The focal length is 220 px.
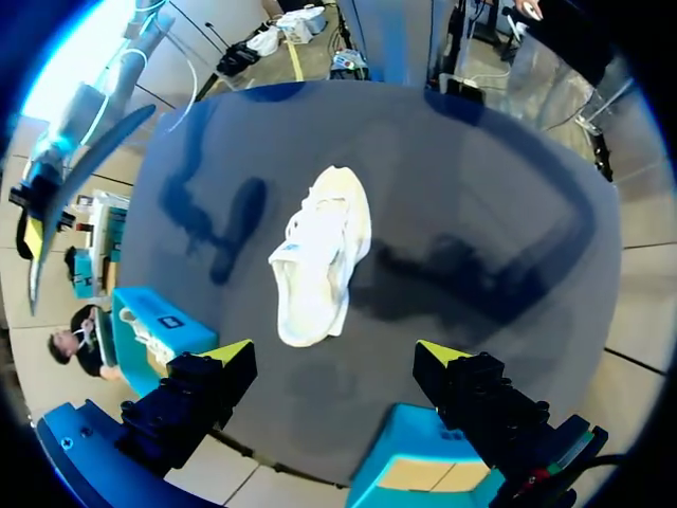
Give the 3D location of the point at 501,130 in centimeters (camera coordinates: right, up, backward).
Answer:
(35.1, 27.3, -31.7)

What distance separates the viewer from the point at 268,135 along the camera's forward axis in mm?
433

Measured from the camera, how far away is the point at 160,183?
0.53 metres

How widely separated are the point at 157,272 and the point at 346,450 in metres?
0.69

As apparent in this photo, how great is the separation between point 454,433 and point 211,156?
80.3 cm

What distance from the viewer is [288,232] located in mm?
302

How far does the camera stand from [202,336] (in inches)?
16.10

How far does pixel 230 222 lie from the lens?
17.49 inches

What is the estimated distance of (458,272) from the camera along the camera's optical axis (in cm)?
33.8

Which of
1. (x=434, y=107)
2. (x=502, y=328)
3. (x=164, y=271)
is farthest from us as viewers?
(x=164, y=271)

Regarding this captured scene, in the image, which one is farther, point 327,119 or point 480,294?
point 327,119

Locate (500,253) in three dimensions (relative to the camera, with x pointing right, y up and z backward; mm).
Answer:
(293, 11, -320)

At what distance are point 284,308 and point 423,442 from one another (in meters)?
0.31

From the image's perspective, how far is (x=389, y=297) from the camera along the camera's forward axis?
1.195ft

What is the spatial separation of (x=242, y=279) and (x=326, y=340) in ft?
0.68

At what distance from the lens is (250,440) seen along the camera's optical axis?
1.397 ft

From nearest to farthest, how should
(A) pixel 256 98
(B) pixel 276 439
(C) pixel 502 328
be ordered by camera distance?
(C) pixel 502 328 → (B) pixel 276 439 → (A) pixel 256 98

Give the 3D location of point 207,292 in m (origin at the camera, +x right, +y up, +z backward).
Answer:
(-0.297, -0.076, -0.454)

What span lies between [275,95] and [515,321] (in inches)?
28.63

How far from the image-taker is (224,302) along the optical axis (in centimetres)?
44.1

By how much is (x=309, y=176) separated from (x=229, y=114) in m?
0.35

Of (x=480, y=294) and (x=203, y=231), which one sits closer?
(x=480, y=294)

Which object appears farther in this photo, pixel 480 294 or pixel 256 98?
pixel 256 98
